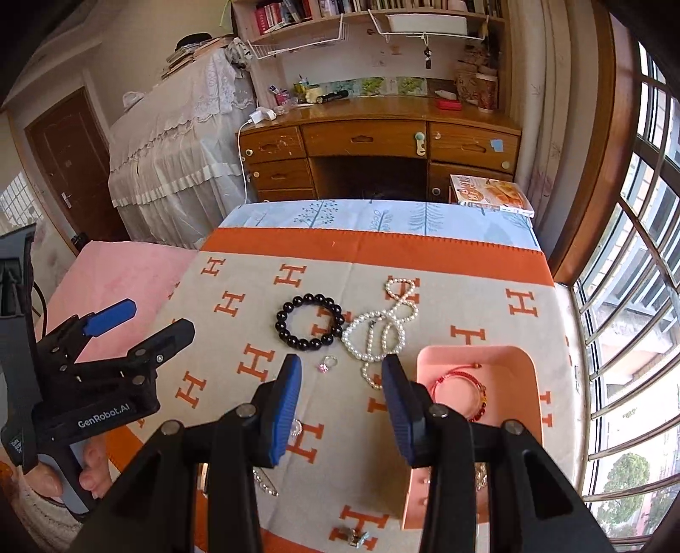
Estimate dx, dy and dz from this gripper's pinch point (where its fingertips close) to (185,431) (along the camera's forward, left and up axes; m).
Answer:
(-0.061, 0.054, -0.011)

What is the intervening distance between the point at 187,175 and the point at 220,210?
0.289m

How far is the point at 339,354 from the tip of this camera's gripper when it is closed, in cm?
17.9

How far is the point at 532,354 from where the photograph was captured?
25.0 cm

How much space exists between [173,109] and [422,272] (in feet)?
5.088

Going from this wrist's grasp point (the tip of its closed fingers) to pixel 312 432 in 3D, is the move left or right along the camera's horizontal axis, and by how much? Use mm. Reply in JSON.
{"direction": "left", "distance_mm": 32}

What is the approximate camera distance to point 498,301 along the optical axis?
30.7cm

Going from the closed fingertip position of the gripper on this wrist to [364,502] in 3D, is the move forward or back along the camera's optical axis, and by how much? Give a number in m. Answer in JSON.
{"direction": "forward", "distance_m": 0.063}

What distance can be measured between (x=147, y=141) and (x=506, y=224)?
1.862 meters

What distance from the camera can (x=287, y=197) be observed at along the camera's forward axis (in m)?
1.190

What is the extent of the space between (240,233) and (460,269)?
1.392 feet

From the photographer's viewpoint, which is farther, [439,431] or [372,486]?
[372,486]

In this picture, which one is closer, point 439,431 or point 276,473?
point 439,431

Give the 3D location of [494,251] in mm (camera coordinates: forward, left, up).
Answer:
(362, -246, 67)

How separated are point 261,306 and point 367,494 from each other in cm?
28.5

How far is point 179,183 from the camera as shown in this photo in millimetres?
1156

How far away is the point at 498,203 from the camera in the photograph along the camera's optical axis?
59.8 cm

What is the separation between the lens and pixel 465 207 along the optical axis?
44.6cm

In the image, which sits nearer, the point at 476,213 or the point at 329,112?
the point at 476,213

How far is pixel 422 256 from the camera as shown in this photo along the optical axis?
380 millimetres

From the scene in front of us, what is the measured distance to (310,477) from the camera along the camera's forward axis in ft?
0.711

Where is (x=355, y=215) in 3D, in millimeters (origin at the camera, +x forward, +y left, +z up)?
(473, -28, 145)

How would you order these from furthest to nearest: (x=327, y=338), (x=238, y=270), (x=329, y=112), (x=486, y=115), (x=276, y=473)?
(x=329, y=112) > (x=486, y=115) > (x=238, y=270) > (x=327, y=338) > (x=276, y=473)

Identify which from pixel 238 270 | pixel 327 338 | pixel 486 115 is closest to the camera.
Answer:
pixel 327 338

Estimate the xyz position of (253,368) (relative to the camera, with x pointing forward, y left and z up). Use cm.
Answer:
(30.8, 11.2, -9.5)

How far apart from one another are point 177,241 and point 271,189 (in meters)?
0.903

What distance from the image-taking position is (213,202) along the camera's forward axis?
1215 mm
